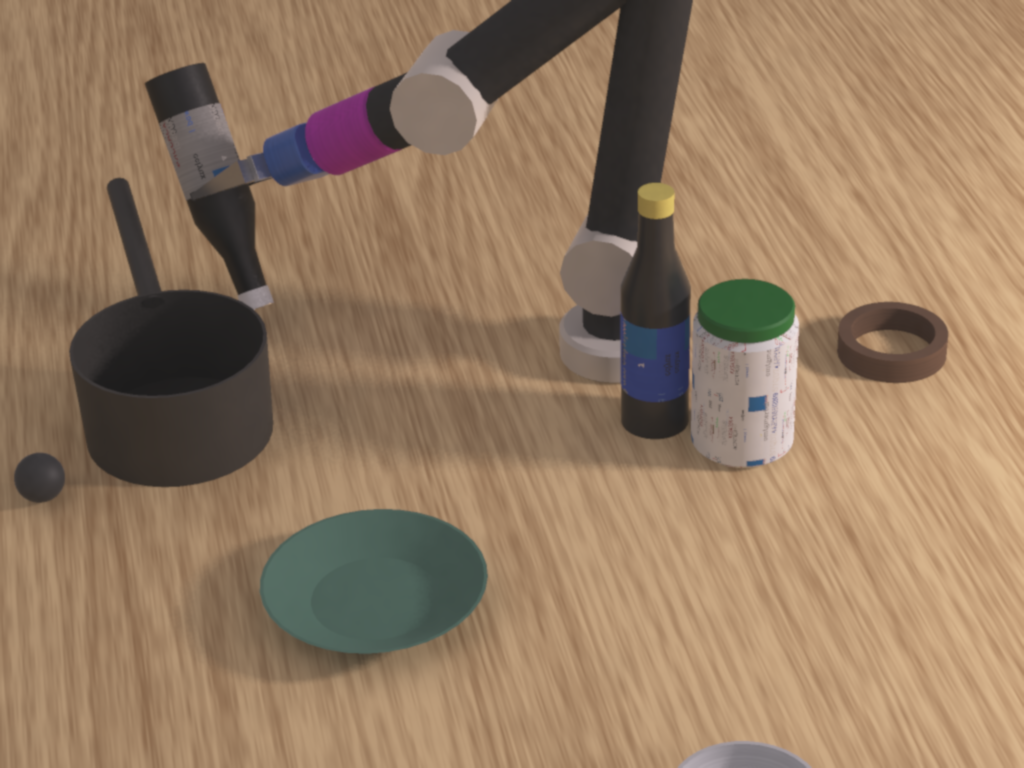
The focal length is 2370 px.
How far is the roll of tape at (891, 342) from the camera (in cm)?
213.1
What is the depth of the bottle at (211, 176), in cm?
216.3
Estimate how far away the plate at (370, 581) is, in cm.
188.8
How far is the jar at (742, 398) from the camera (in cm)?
201.7
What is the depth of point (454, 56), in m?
2.001
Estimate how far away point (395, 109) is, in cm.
201.2
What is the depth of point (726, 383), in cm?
197.5
